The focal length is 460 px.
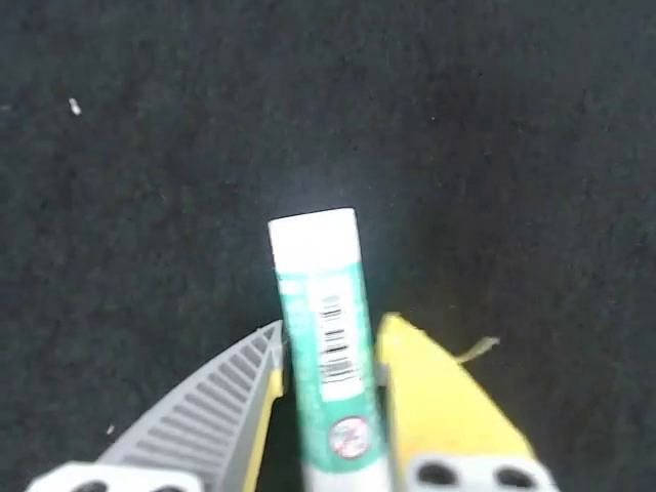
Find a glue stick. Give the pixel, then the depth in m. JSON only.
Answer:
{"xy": [319, 308], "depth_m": 0.123}

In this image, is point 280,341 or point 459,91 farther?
point 459,91

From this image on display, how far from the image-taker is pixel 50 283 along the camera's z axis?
14.1 cm

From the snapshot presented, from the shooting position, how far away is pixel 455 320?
6.96 inches

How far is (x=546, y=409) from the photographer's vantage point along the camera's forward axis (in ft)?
0.597

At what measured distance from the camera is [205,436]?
0.090 m

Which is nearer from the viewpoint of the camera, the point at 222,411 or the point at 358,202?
the point at 222,411

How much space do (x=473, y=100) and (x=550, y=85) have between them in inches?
1.47

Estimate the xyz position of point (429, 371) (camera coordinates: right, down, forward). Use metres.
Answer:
(0.025, 0.030, 0.112)

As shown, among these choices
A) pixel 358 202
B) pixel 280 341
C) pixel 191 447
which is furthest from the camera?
pixel 358 202

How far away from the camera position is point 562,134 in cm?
19.6

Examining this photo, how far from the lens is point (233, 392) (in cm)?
10.3

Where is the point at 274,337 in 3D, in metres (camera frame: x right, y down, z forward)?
(-0.014, 0.025, 0.125)

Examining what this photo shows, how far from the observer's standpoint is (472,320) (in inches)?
7.03

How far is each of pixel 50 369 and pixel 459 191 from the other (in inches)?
6.04

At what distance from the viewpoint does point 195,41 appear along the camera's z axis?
16.3 centimetres

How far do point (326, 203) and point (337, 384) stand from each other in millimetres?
70

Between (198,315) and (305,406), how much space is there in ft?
0.165
